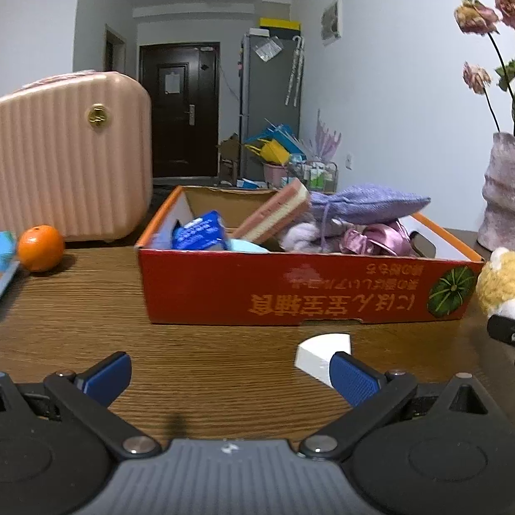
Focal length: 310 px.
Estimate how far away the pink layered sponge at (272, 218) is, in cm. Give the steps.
True span ≈ 3.8 cm
Endpoints: (262, 205), (283, 230)
Span in pixels = √((283 − 262)² + (230 − 205)²) = 33 px
Depth = focal length × true span ÷ span in pixels = 310 × 3.8 ÷ 33 = 35.7 cm
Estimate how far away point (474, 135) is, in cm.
67.7
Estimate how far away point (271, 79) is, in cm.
244.6
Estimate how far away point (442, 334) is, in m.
0.249
